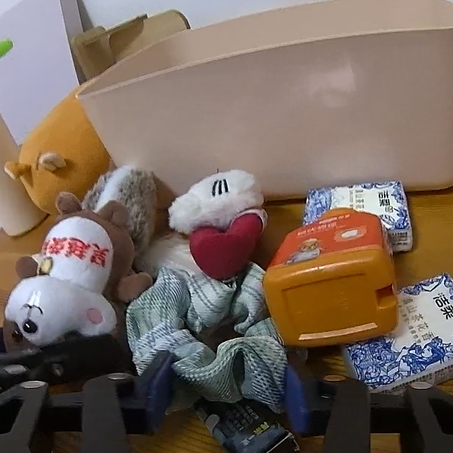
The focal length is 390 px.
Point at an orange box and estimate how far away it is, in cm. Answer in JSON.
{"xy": [330, 286], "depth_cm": 14.6}
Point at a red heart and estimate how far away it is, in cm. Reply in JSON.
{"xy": [224, 249], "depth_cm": 17.2}
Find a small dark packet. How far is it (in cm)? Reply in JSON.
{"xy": [246, 433], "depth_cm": 14.1}
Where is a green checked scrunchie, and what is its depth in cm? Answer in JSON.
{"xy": [214, 328], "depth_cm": 17.4}
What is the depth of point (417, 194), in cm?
24.6
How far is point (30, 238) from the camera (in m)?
0.38
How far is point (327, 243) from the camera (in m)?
0.16
